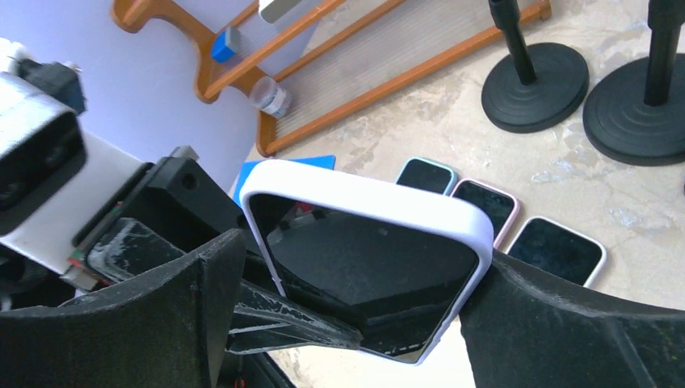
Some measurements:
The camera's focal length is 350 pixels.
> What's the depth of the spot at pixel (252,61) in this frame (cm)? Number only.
51.2
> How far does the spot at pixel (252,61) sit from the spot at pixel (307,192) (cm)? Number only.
48.1
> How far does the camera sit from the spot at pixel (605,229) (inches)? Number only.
12.7
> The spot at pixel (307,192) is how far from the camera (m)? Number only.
0.095
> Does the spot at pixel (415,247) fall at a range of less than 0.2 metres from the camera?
Yes.
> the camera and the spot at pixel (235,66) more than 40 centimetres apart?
Yes.
